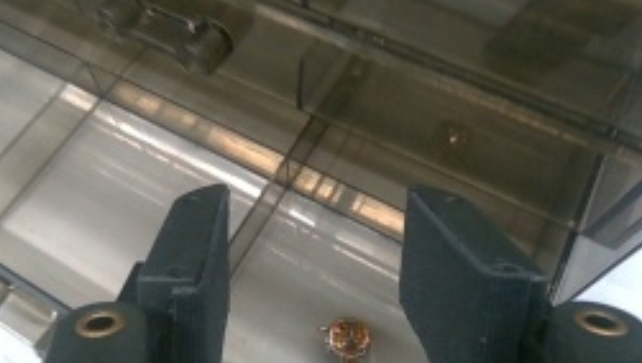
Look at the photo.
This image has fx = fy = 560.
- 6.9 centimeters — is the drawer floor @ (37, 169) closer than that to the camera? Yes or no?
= No
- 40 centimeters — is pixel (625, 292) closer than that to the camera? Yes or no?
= Yes
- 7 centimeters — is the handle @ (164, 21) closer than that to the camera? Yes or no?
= No
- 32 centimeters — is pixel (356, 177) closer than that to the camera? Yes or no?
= Yes
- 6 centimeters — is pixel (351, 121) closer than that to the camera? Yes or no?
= No
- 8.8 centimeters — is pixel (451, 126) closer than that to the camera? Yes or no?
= No
